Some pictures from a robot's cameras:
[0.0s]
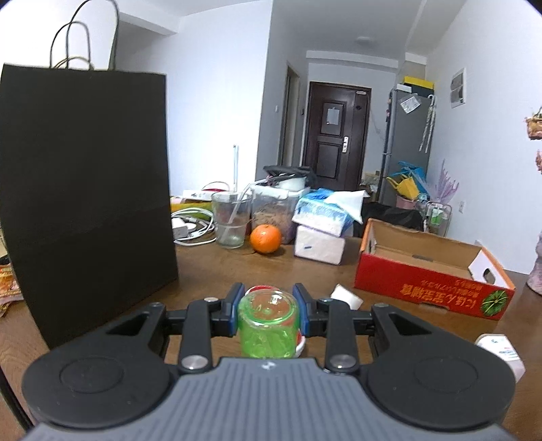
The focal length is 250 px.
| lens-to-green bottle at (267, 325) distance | 0.113m. |
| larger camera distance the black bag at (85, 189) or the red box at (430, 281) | The red box. |
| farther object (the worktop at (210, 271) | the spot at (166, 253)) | The worktop at (210, 271). |
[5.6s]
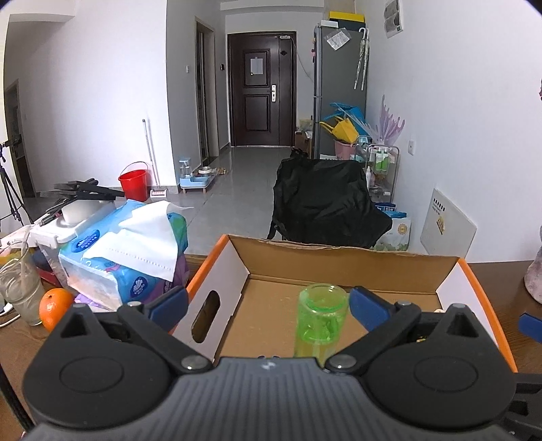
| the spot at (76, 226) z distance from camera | 0.236m. |
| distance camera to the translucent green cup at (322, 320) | 0.141m. |
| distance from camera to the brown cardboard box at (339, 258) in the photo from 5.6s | 0.308m. |
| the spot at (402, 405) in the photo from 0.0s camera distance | 0.040m. |
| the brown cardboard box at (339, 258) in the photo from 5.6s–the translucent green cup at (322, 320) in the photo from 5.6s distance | 0.177m. |
